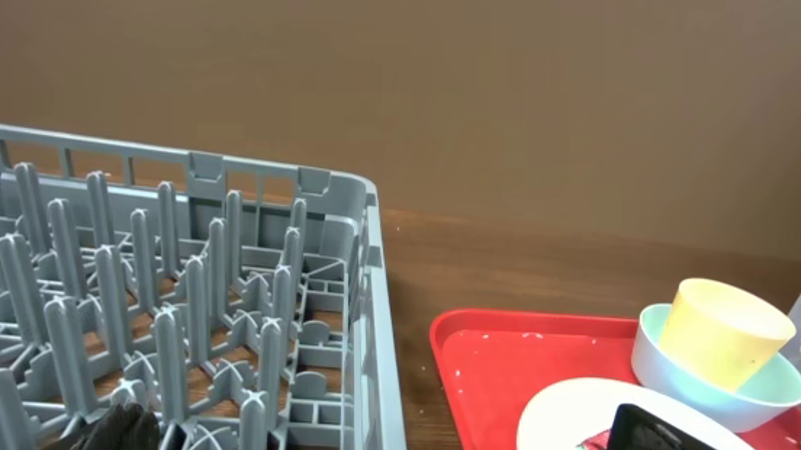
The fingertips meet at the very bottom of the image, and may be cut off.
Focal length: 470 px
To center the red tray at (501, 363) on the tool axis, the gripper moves 10 cm right and 17 cm down.
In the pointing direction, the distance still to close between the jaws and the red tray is 24 cm.
